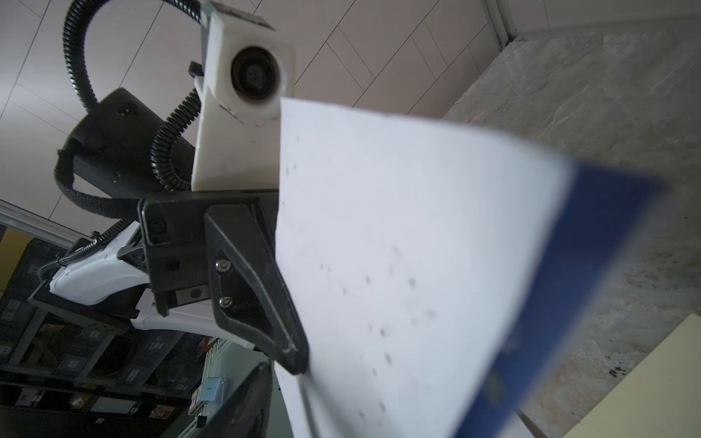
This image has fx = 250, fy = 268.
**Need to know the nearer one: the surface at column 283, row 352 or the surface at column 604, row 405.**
the surface at column 283, row 352

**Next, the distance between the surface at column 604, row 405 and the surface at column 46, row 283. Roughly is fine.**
603 mm

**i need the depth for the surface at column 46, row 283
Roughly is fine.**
282 mm

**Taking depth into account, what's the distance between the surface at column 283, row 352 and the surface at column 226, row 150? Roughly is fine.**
95 mm

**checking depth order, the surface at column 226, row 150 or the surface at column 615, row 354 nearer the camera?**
the surface at column 226, row 150

